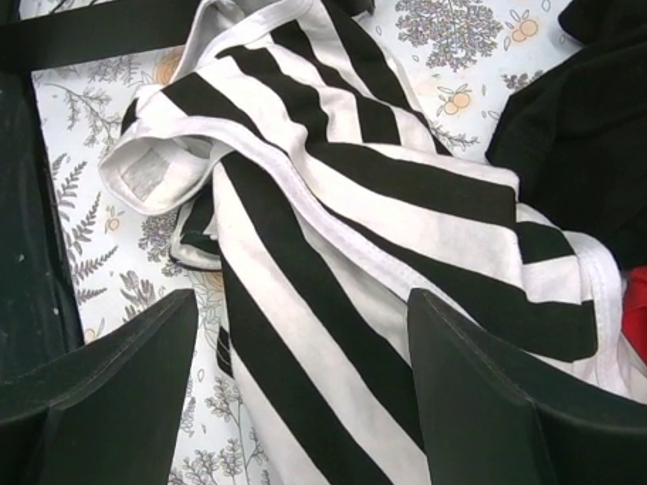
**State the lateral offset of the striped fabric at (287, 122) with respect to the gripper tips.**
Estimate: 0.8 cm left.

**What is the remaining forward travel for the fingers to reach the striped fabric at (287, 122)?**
About 12.6 cm, forward only.

